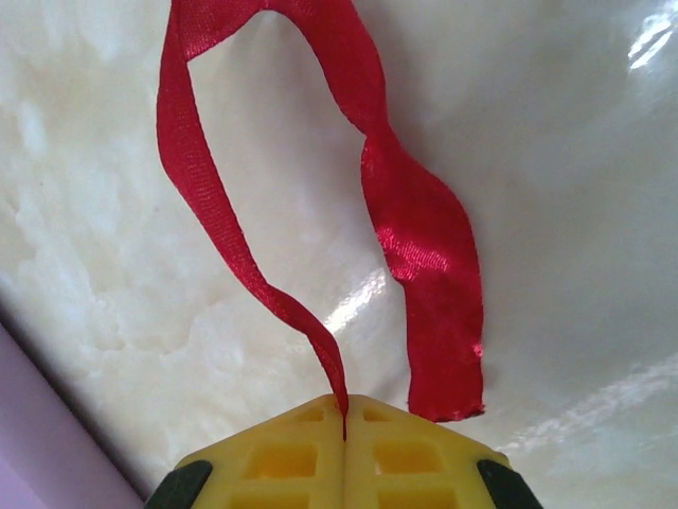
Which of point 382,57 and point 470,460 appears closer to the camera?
point 470,460

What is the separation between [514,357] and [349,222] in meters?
0.053

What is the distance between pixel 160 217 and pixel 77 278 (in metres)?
0.055

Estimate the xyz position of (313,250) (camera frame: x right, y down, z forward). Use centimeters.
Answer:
(-0.7, -0.2, 11.2)

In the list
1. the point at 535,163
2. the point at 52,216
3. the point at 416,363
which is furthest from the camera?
the point at 52,216

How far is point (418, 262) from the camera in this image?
9.9 cm

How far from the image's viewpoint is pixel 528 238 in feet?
0.297

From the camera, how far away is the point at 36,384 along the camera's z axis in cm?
17.9

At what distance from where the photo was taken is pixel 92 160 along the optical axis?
0.426 feet

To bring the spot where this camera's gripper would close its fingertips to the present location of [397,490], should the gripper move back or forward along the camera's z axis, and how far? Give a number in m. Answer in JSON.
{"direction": "back", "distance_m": 0.035}

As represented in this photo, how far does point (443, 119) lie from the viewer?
8.8 centimetres

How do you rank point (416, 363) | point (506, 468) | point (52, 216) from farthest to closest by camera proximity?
point (52, 216), point (416, 363), point (506, 468)

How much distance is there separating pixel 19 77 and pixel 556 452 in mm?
190

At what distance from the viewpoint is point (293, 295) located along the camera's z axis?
120 mm

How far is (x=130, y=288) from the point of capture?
147 millimetres

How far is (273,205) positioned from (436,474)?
76mm

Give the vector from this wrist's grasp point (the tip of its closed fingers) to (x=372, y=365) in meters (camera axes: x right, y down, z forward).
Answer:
(0.009, -0.005, 0.026)

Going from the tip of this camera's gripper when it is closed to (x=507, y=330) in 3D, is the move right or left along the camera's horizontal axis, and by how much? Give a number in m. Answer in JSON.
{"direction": "right", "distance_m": 0.040}

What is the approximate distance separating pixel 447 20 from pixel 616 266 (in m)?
0.061

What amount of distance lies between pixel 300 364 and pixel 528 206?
8.0 centimetres

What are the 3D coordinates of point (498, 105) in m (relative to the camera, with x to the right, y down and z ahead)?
(0.032, -0.031, 0.083)

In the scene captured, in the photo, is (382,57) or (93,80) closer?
(382,57)

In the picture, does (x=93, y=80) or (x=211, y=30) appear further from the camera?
(x=93, y=80)

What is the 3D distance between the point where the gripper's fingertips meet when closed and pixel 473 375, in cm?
3.6

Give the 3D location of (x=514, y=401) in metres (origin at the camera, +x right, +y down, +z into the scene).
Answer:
(0.045, 0.037, 0.107)

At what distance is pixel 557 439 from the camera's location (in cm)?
10.6

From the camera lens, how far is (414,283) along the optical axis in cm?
10.2
